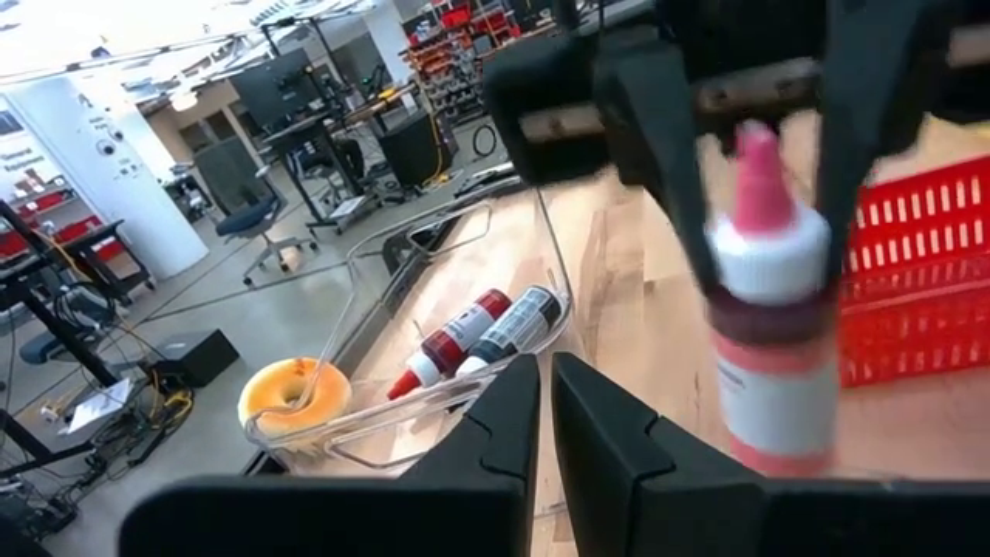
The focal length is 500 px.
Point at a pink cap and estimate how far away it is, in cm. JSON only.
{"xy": [764, 203], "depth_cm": 11.7}
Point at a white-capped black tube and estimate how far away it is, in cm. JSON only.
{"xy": [531, 316], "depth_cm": 36.8}
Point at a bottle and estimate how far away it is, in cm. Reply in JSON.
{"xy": [771, 308], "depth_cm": 12.4}
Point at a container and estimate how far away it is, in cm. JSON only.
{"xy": [916, 280], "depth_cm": 29.3}
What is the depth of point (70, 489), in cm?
234.3
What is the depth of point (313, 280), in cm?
368.9
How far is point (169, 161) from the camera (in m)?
4.383
